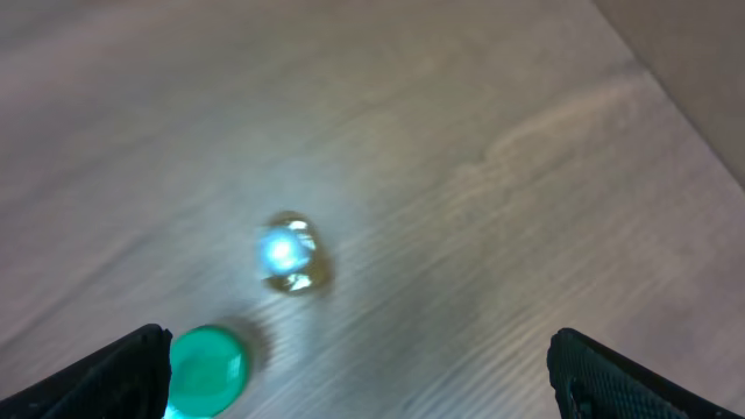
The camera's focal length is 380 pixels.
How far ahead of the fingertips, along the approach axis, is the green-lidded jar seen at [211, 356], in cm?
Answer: 14.3
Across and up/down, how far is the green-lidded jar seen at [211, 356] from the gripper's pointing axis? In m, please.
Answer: 0.123 left, then 0.154 down
